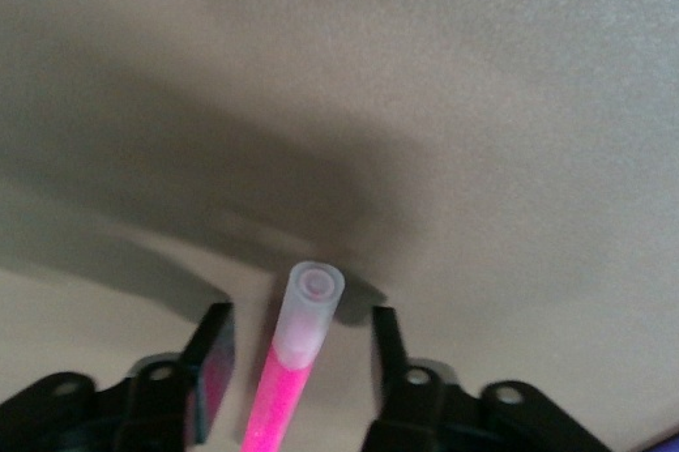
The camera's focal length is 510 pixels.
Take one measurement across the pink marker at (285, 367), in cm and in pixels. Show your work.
Real span ≈ 1.5 cm
Endpoints: (265, 362), (309, 374)
Span in the image = √((309 − 265)² + (374 − 362)²) = 46 px
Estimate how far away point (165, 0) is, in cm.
9.5
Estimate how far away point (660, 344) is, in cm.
17.0
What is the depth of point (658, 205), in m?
0.13
